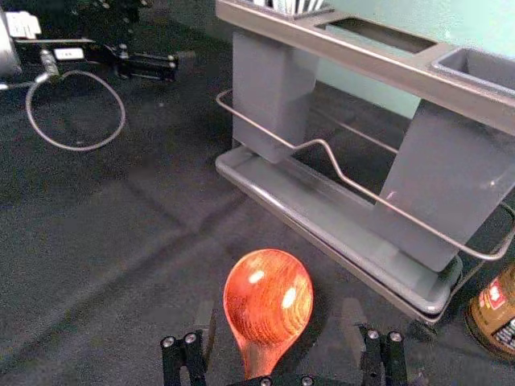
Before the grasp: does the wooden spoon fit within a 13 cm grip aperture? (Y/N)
Y
